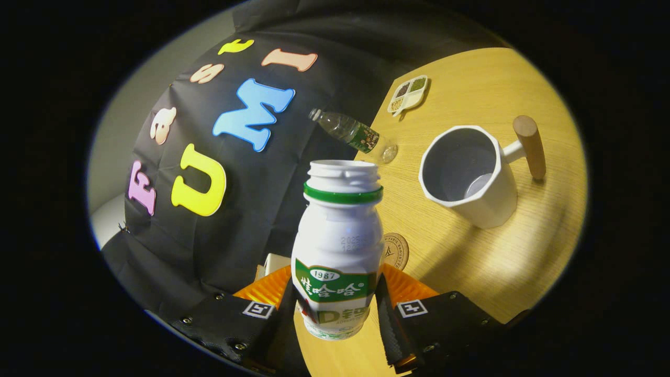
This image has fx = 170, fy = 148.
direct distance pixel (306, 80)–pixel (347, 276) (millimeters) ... 810
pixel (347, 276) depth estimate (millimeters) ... 84
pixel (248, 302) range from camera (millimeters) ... 65
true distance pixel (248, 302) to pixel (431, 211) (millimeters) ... 256
